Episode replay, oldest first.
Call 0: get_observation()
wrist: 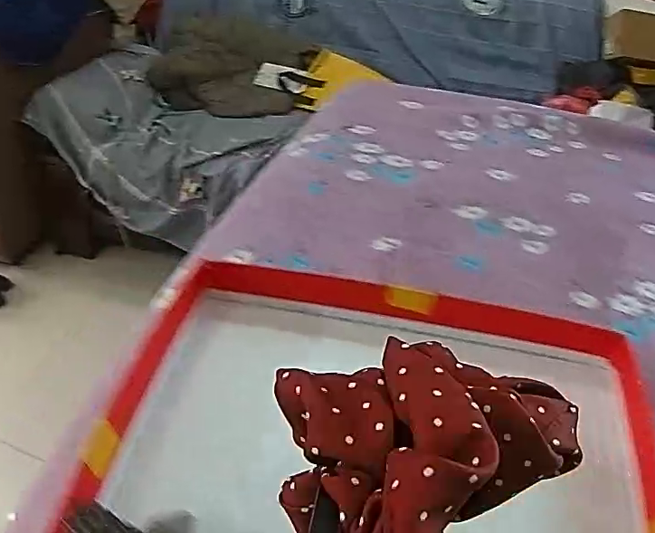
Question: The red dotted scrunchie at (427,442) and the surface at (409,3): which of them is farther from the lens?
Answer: The surface at (409,3)

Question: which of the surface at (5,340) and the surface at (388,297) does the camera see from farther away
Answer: The surface at (5,340)

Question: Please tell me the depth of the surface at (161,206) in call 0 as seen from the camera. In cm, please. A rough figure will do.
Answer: 141 centimeters

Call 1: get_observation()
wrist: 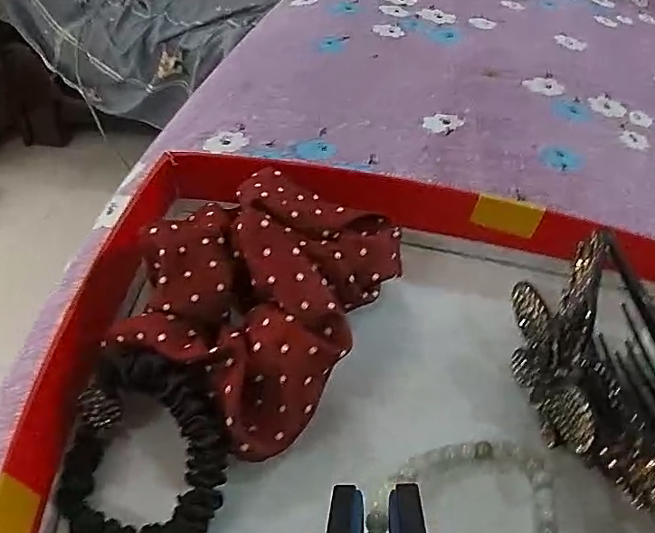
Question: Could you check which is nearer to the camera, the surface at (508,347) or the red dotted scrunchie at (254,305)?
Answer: The red dotted scrunchie at (254,305)

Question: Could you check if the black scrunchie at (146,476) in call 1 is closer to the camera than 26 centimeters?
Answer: Yep

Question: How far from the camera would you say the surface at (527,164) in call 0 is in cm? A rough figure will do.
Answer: 55 centimeters

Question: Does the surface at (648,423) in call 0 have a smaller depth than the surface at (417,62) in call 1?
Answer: Yep

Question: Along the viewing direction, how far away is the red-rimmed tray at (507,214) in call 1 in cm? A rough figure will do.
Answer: 19 centimeters

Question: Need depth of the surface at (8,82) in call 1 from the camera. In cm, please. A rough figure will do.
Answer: 141 centimeters

